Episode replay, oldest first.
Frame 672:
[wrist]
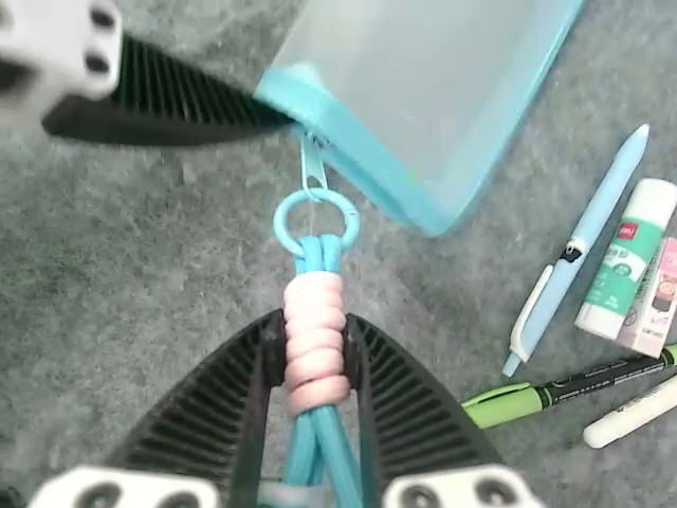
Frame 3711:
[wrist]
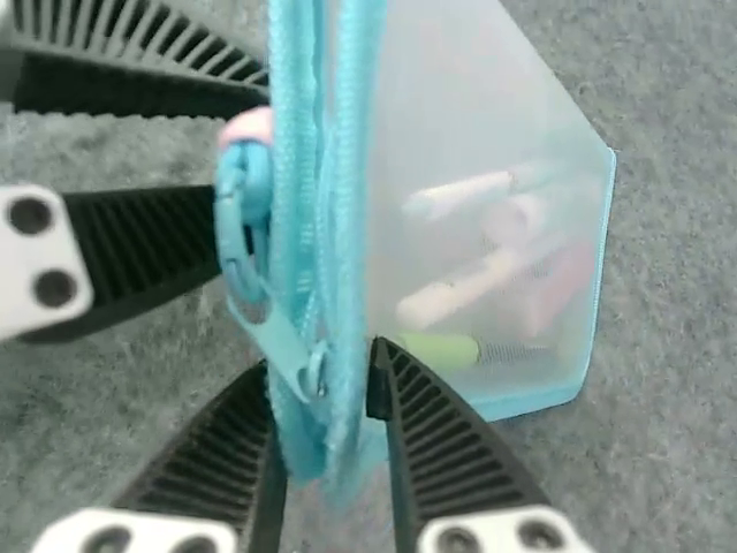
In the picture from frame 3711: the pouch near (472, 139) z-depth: 238 millimeters
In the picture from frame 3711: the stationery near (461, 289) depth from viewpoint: 222 millimeters
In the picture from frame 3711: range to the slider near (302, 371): 111 millimeters
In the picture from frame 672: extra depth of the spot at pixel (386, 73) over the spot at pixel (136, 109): 105 millimeters
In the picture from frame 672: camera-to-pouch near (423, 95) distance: 232 millimeters
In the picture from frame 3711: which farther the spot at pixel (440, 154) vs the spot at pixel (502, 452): the spot at pixel (440, 154)
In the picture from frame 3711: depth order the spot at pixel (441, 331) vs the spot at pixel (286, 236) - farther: the spot at pixel (441, 331)
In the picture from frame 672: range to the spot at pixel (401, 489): 76 millimeters
